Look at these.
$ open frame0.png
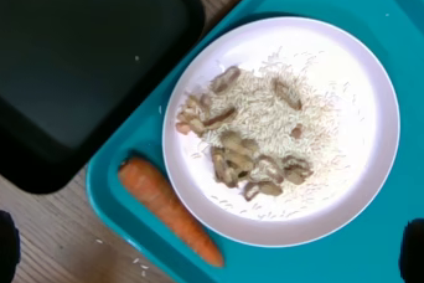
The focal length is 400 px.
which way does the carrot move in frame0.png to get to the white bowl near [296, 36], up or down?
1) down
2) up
2

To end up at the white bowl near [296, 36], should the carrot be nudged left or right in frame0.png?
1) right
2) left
1

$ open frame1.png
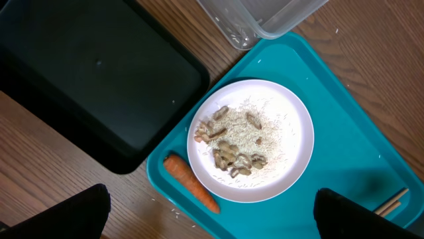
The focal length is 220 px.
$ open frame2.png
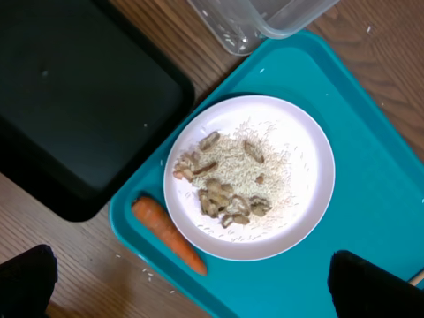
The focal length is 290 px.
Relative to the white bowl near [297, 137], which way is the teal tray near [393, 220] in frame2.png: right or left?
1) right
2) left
1

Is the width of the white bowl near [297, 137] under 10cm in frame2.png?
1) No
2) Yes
1

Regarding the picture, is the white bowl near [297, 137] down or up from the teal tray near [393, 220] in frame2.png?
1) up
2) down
1

